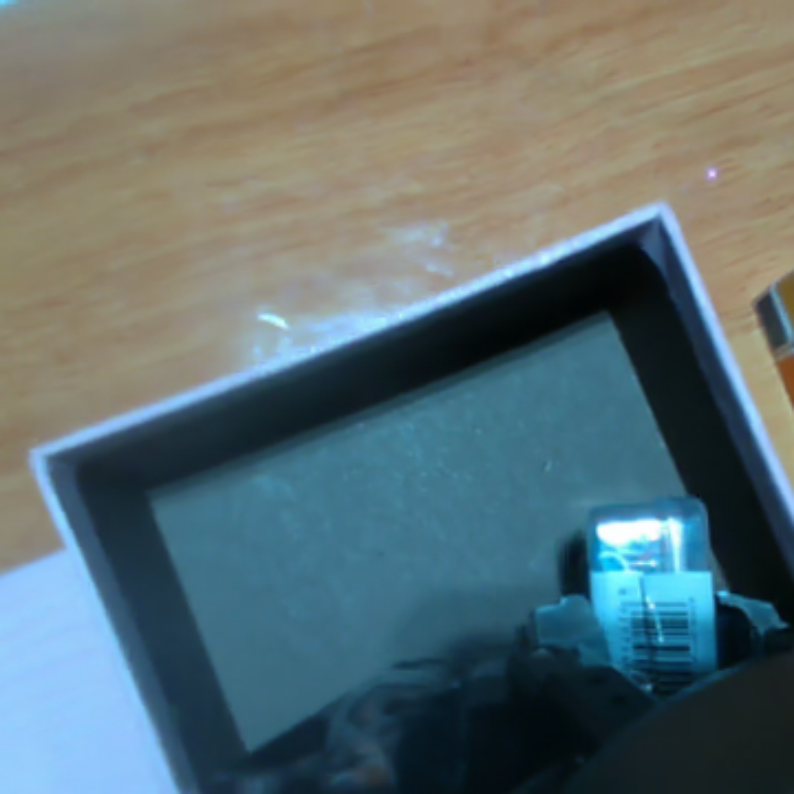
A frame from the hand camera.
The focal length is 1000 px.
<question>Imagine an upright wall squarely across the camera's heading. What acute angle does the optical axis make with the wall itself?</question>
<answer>about 6°</answer>
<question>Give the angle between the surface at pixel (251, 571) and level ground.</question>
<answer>about 0°</answer>
